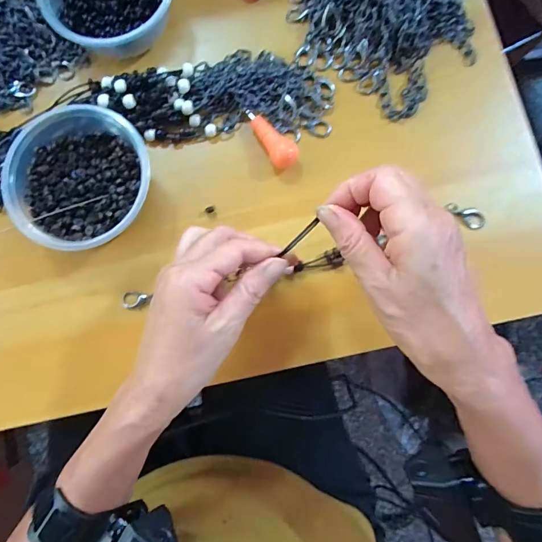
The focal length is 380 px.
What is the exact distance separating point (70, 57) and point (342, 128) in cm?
25.5

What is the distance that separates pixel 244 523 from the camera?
1.061 ft

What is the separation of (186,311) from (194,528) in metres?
0.20

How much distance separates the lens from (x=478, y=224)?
1.097ft

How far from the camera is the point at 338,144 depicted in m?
0.34

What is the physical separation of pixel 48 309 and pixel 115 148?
0.479 feet

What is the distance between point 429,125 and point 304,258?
0.524ft

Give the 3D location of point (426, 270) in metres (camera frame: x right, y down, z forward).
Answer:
(0.081, -0.001, 0.210)

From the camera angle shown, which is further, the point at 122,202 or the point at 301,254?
the point at 301,254

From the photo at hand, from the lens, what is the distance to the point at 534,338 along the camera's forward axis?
2.819 feet

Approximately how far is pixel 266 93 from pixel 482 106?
0.19 metres

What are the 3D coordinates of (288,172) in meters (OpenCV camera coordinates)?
(0.014, -0.085, 0.329)

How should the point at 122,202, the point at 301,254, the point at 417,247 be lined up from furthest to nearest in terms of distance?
the point at 301,254 → the point at 122,202 → the point at 417,247

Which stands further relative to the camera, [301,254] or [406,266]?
[301,254]

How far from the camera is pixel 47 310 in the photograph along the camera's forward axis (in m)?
0.31

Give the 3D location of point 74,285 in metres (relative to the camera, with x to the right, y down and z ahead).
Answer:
(-0.167, 0.012, 0.312)

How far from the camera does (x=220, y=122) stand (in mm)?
332

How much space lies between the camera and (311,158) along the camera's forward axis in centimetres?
33.3

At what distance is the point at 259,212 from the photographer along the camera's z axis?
0.33 metres

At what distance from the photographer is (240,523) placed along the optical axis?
323 mm

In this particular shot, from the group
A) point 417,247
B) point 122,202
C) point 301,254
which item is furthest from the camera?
point 301,254

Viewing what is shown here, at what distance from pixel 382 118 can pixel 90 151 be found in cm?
25.2

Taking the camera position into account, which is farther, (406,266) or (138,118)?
(138,118)
